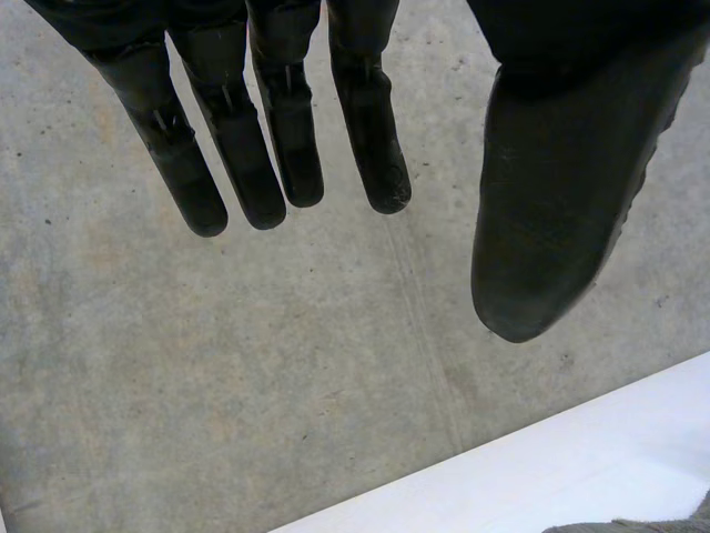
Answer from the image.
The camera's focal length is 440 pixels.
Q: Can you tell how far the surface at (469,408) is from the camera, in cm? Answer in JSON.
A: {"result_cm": 64.7}
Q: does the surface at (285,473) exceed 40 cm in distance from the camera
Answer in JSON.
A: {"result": true}
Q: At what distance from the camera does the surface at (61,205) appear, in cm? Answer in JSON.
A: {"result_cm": 55.8}
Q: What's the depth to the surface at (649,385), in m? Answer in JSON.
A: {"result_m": 0.674}
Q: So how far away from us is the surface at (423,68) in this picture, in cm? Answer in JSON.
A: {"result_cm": 67.8}
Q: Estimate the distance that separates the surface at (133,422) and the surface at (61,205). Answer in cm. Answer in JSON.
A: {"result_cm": 29.5}
